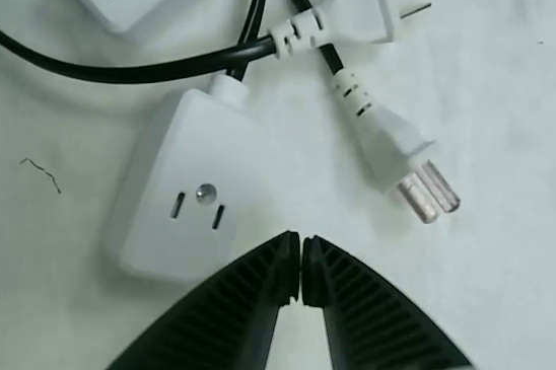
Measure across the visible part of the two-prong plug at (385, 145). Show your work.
Actual size ~ 1.7 cm
Endpoints: (364, 156), (418, 131)
Size in pixels = sqrt((418 - 364)**2 + (156 - 131)**2) = 60 px
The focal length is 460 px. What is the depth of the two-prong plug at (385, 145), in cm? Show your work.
Distance from the camera = focal length * actual size / size in pixels = 460 * 1.7 / 60 = 13.0 cm
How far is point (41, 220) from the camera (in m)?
0.13
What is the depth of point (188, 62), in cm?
12.1
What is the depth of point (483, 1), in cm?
14.8
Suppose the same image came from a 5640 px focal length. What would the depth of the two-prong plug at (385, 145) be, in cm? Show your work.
Distance from the camera = focal length * actual size / size in pixels = 5640 * 1.7 / 60 = 159.8 cm
